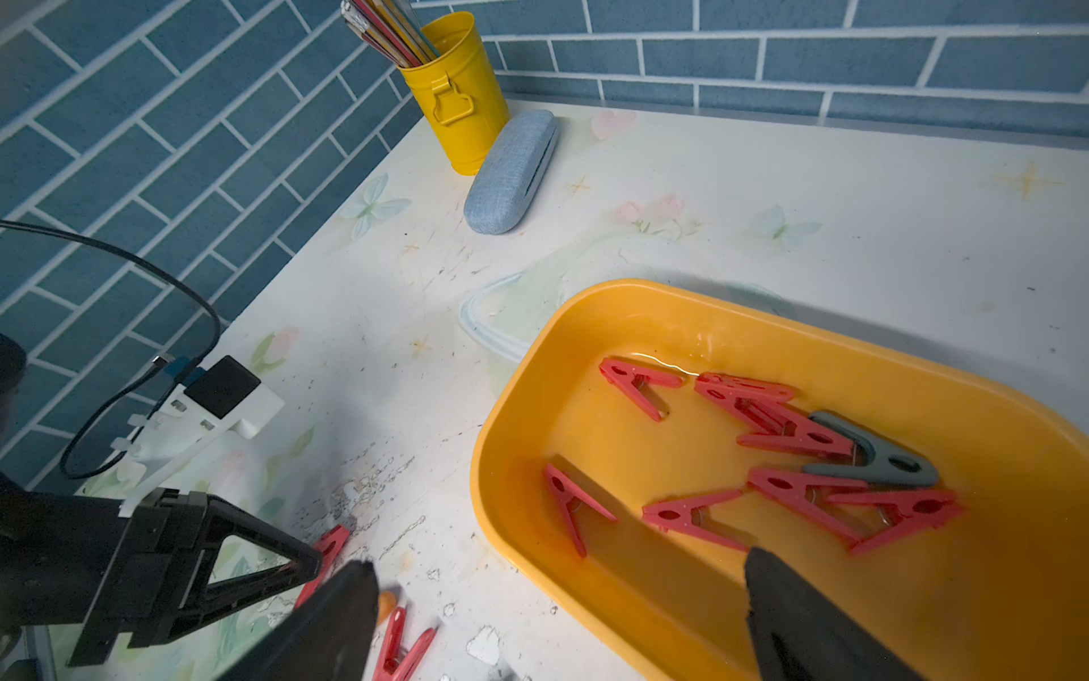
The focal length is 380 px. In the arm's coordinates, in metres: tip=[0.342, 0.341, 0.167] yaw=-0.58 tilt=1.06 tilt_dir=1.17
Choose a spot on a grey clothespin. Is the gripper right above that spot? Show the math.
Grey clothespin: at (890, 464)
Where the gripper would land: (632, 597)
Error right in the picture ≈ 0.145 m
Error up in the picture ≈ 0.057 m
Picture right, in the arm's axes = (cos(yaw), sin(yaw)) = (cos(-0.58), sin(-0.58)) = (0.836, -0.548)
Picture up, in the arm's axes = (-sin(yaw), cos(yaw)) = (0.548, 0.836)
Move = error right * picture right + error up * picture up = 0.145 * (0.836, -0.548) + 0.057 * (0.548, 0.836) = (0.152, -0.032) m
Target = tip + move = (0.342, 0.341) + (0.152, -0.032) = (0.494, 0.309) m
Distance to move = sqrt(0.152^2 + (-0.032)^2) = 0.155 m
Lined up (within 0.02 m)? 0.155 >= 0.02, so no
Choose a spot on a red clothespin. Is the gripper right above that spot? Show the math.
Red clothespin: at (565, 490)
Where the gripper would land: (632, 597)
Error right in the picture ≈ -0.036 m
Error up in the picture ≈ 0.054 m
Picture right, in the arm's axes = (cos(yaw), sin(yaw)) = (cos(-0.58), sin(-0.58)) = (0.836, -0.548)
Picture up, in the arm's axes = (-sin(yaw), cos(yaw)) = (0.548, 0.836)
Move = error right * picture right + error up * picture up = -0.036 * (0.836, -0.548) + 0.054 * (0.548, 0.836) = (-0.001, 0.065) m
Target = tip + move = (0.342, 0.341) + (-0.001, 0.065) = (0.341, 0.406) m
Distance to move = sqrt((-0.001)^2 + 0.065^2) = 0.065 m
Lined up (within 0.02 m)? 0.065 >= 0.02, so no
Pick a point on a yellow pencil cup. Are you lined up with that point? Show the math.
Yellow pencil cup: at (455, 86)
Where the gripper would land: (632, 597)
Error right in the picture ≈ -0.117 m
Error up in the picture ≈ 0.406 m
Picture right, in the arm's axes = (cos(yaw), sin(yaw)) = (cos(-0.58), sin(-0.58)) = (0.836, -0.548)
Picture up, in the arm's axes = (-sin(yaw), cos(yaw)) = (0.548, 0.836)
Move = error right * picture right + error up * picture up = -0.117 * (0.836, -0.548) + 0.406 * (0.548, 0.836) = (0.125, 0.404) m
Target = tip + move = (0.342, 0.341) + (0.125, 0.404) = (0.467, 0.745) m
Distance to move = sqrt(0.125^2 + 0.404^2) = 0.423 m
Lined up (within 0.02 m)? 0.423 >= 0.02, so no
